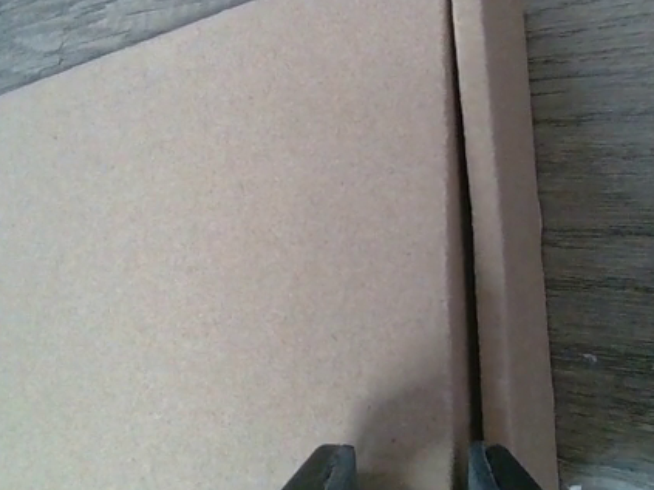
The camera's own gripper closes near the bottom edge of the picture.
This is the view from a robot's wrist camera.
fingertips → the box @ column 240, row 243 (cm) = 5.3
